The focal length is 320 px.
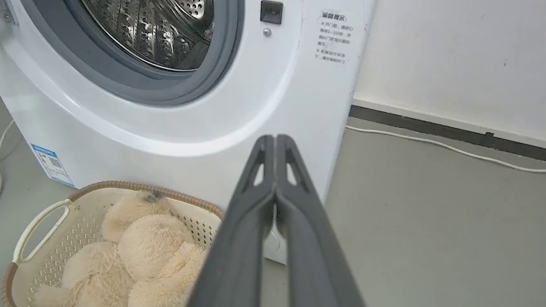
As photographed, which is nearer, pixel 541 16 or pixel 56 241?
pixel 56 241

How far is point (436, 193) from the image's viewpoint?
0.77 m

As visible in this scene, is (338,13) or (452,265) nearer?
(338,13)

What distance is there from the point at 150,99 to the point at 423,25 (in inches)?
25.78

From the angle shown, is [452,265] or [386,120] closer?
[452,265]

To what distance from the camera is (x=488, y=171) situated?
83.1 centimetres

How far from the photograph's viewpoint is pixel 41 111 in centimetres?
53.0

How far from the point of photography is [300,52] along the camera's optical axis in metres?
0.30

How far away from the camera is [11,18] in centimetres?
42.9

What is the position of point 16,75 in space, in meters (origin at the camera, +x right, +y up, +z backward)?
(-0.422, 0.127, -0.486)

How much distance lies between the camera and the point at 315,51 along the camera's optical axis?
298 mm

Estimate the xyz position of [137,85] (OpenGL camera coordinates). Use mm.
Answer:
(-203, 102, -454)

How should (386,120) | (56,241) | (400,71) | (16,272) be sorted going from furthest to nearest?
(386,120) → (400,71) → (56,241) → (16,272)

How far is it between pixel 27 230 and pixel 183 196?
227 millimetres

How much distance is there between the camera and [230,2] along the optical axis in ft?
1.01

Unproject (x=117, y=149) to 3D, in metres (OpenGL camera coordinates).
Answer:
(-0.266, 0.007, -0.526)

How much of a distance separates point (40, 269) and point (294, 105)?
47.1cm

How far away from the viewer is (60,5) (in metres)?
0.43

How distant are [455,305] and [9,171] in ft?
3.37

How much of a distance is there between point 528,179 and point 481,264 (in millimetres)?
332

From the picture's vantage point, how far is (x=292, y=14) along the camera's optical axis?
29.8 centimetres

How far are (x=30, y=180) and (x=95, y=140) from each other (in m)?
0.35

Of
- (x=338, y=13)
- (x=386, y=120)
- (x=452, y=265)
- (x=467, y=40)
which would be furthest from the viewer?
(x=386, y=120)
